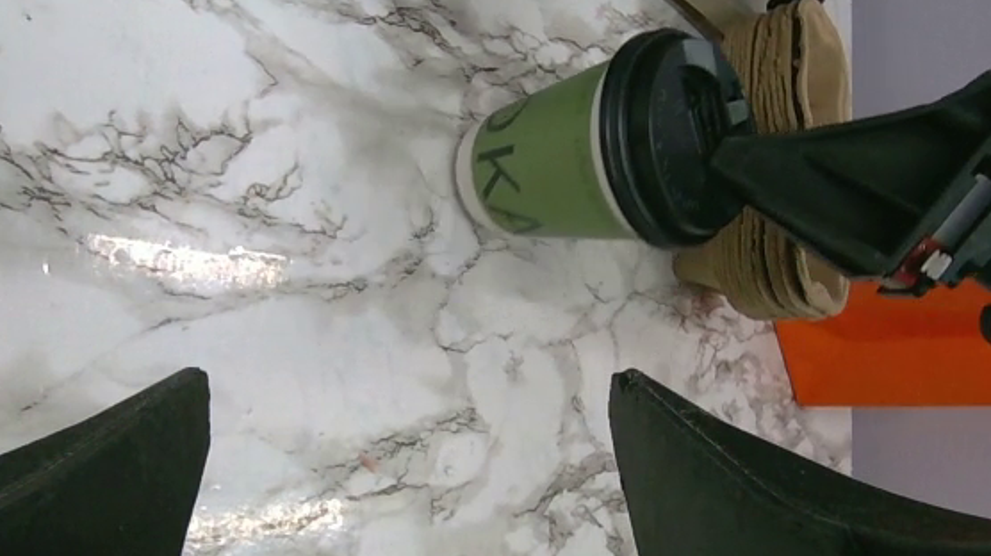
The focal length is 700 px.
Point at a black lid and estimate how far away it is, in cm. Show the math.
Position in the image: (674, 100)
Edges: (677, 31), (677, 245)
Size in the image = 245 - 31 = 214 px
Physical size ~ 8.3 cm
Distance = focal length * physical size / size in the image = 700 * 8.3 / 214 = 27.1 cm
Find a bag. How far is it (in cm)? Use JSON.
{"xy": [895, 351], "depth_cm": 57.3}
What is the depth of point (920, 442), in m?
0.725
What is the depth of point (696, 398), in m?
0.518
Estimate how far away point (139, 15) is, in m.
0.257
